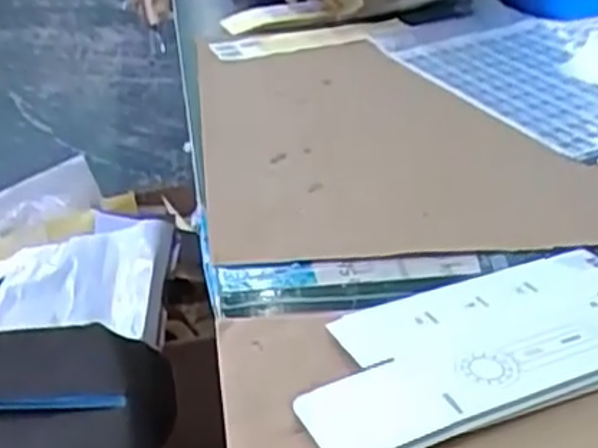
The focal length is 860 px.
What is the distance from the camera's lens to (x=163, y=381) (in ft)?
3.419

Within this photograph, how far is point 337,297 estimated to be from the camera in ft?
2.093

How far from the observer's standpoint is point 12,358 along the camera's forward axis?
100.0 cm

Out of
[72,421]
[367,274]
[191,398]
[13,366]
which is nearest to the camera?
[367,274]

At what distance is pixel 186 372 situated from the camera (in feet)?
4.096

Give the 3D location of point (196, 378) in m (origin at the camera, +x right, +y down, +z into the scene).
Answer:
(-0.150, 0.225, 1.245)

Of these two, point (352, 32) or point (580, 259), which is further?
point (352, 32)

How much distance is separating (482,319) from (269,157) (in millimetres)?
290

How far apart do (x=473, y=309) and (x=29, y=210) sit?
1114 mm

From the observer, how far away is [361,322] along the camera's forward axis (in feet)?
1.910

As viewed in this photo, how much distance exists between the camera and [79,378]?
997 millimetres

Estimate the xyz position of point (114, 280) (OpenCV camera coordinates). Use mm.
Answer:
(-293, 90, 1358)

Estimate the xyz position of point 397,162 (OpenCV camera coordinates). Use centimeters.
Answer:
(10.2, -6.3, 90.3)

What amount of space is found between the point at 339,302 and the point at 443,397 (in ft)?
0.448

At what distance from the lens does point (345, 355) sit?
0.554 meters

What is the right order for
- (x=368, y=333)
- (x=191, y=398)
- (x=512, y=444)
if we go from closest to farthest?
(x=512, y=444), (x=368, y=333), (x=191, y=398)

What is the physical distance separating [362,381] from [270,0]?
0.799 meters

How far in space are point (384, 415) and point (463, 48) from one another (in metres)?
0.651

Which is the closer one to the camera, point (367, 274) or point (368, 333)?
point (368, 333)

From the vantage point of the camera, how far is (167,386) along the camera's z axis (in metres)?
1.040

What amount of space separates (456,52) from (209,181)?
1.165 feet

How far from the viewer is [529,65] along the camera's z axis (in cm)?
101.8

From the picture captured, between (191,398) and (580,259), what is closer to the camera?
(580,259)
